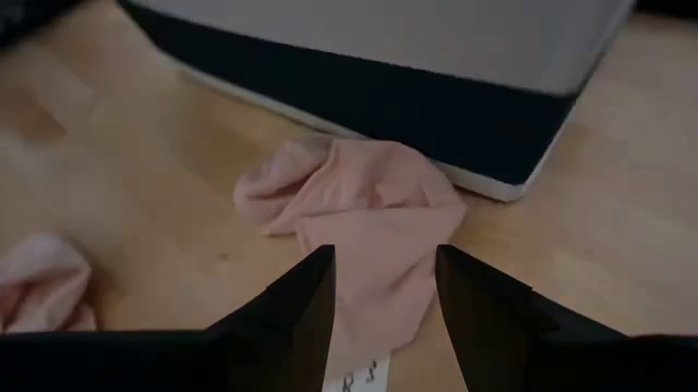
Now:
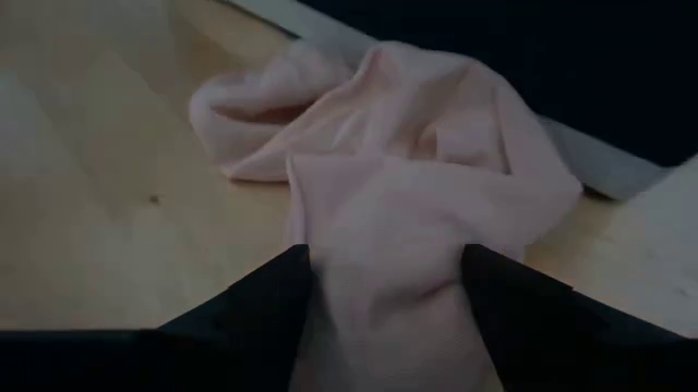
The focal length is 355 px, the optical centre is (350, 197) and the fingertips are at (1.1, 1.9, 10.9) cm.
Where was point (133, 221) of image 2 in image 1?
[215, 273]
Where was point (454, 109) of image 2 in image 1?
[389, 173]
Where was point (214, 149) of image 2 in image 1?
[253, 219]
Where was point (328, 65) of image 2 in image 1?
[310, 154]
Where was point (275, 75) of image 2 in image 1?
[279, 166]
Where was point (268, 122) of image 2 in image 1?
[282, 195]
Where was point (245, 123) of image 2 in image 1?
[268, 200]
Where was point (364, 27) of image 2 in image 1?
[328, 117]
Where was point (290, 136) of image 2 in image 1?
[296, 205]
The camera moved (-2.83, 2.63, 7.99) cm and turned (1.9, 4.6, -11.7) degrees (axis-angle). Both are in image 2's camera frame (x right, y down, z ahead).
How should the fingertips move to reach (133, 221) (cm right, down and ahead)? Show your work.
Same point in image 1: (215, 273)
Lens distortion: small
With the camera's turn undone = (215, 273) rotated by (-1.9, -4.6, 11.7) degrees = (166, 255)
Shift in y = 255 − 221 = 34 px
Pixels from centre = 255 − 197 = 58 px
Depth = (focal length × move down − pixels from centre × move ahead) / shift = (355 × 2.63 − 58 × 7.99) / 34 = (933.65 − 463.42) / 34 = 470.23 / 34 = 13.8 cm
Right of the camera = (x − centre x) × depth / focal length = (133 − 350) × 13.8 / 355 = -8.4 cm
Down from the camera = (y − centre y) × depth / focal length = (221 − 197) × 13.8 / 355 = 0.9 cm
Offset = (right, down, depth) − fingertips = (-8.4, 0.9, 13.8) − (1.1, 1.9, 10.9) = (-9.5, -1.0, 2.9) cm
Is that point where the fingertips would close? no
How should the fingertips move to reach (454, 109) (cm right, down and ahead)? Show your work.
Same point in image 1: (389, 173)
Lens distortion: small
With the camera's turn undone = (389, 173) rotated by (-1.9, -4.6, 11.7) degrees = (363, 190)
Shift in x = 363 − 454 = -91 px
Pixels from centre = 363 − 350 = 13 px
Depth = (focal length × move right − pixels from centre × move ahead) / shift = (355 × (-2.83) − 13 × 7.99) / (-91) = (-1004.65 − 103.87) / (-91) = -1108.52 / (-91) = 12.2 cm
Right of the camera = (x − centre x) × depth / focal length = (454 − 350) × 12.2 / 355 = 3.6 cm
Down from the camera = (y − centre y) × depth / focal length = (109 − 197) × 12.2 / 355 = -3.0 cm
Offset = (right, down, depth) − fingertips = (3.6, -3.0, 12.2) − (1.1, 1.9, 10.9) = (2.5, -4.9, 1.3) cm
Is that point where the fingertips would close? no
